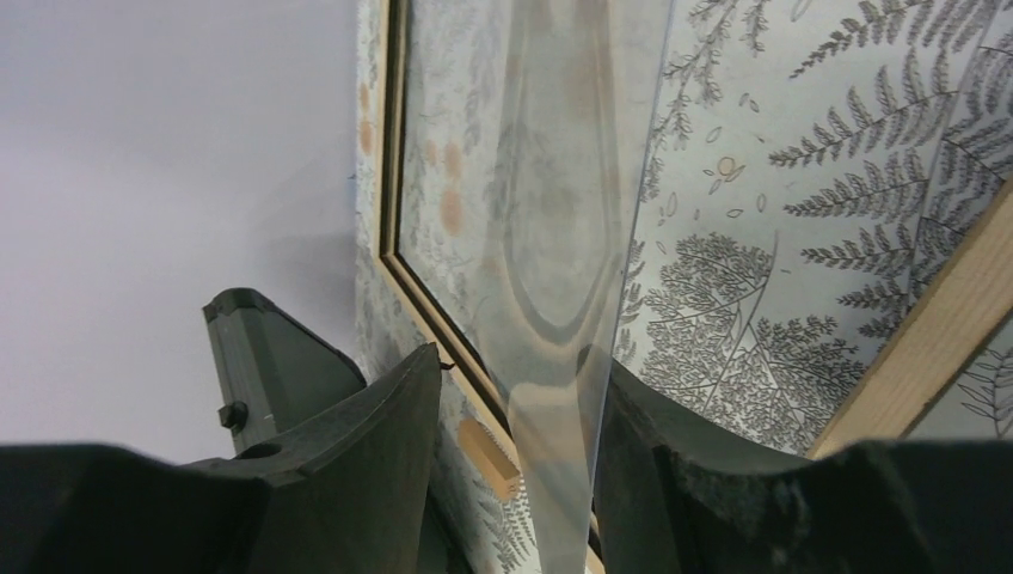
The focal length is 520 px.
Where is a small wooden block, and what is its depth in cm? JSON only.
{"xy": [501, 472], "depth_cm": 40.2}
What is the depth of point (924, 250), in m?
0.157
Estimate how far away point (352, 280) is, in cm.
69.6
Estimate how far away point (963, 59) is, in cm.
14.2
